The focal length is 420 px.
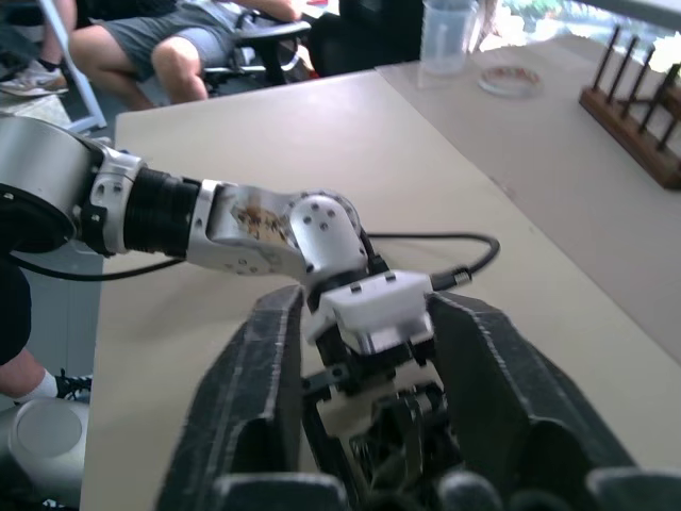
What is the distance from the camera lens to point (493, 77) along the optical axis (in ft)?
2.134

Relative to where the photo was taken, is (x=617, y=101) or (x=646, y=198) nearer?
(x=646, y=198)

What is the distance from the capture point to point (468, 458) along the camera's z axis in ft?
0.256

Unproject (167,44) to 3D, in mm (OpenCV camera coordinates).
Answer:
(-535, -639, 1279)

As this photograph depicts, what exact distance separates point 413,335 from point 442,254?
0.179 m

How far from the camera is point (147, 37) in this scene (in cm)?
142.7

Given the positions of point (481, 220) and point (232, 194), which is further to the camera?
point (481, 220)

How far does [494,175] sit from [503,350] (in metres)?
0.423

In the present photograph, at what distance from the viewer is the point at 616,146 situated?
0.494 meters

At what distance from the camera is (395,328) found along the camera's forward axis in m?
0.201

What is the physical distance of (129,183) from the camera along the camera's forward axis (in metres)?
0.263

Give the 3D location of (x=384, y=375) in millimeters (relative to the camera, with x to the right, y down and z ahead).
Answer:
(22, 63, 211)

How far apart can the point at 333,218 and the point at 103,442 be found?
0.202m

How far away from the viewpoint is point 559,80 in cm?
64.4

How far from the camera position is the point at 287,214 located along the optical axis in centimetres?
27.9

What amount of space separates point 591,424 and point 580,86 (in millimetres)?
706

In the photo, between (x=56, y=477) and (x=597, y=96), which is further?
(x=597, y=96)

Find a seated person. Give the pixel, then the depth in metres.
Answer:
(181, 44), 1.302 metres
